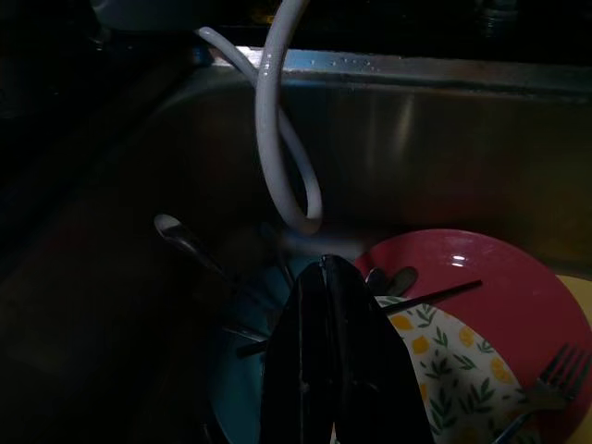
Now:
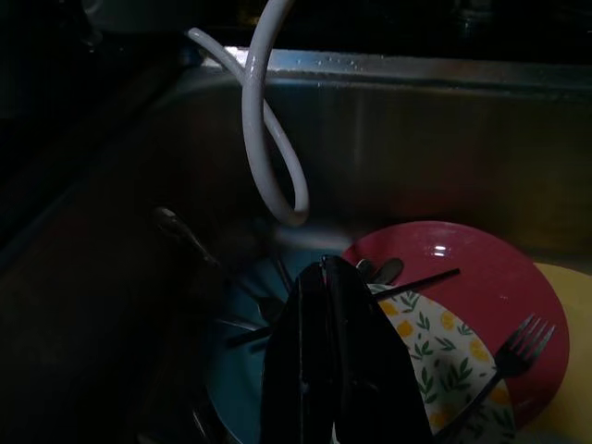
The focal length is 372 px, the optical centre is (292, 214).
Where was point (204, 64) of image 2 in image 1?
[215, 63]
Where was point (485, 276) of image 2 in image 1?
[505, 289]
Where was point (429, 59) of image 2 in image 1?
[450, 61]
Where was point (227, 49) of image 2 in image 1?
[238, 49]
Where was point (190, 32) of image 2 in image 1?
[200, 31]
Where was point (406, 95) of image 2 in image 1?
[425, 98]
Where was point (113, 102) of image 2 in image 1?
[119, 101]
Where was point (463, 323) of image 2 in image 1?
[484, 340]
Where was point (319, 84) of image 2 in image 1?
[334, 85]
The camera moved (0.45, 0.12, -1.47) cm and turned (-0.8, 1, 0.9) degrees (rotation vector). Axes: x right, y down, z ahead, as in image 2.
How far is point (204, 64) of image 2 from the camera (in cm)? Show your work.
Match in image 1: (215, 63)
Lens distortion: small
Without the rotation = (215, 63) rotated by (0.8, -1, -0.9) degrees = (205, 58)
Parallax in y = 58 - 64 = -6 px, too small to triangulate
Estimated depth ~ 33.8 cm
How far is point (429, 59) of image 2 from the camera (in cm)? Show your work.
Match in image 1: (450, 61)
Lens distortion: small
Without the rotation = (450, 61) rotated by (0.8, -1, -0.9) degrees = (441, 54)
Parallax in x = 441 - 429 = 12 px
Pixels from centre = 441 - 292 = 149 px
Depth = (focal length * move right - pixels from centre * move ahead) / parallax = (372 * 0.45 - 149 * (-1.47)) / 12 = (167.4 - (-219.03)) / 12 = 386.43 / 12 = 32.2 cm
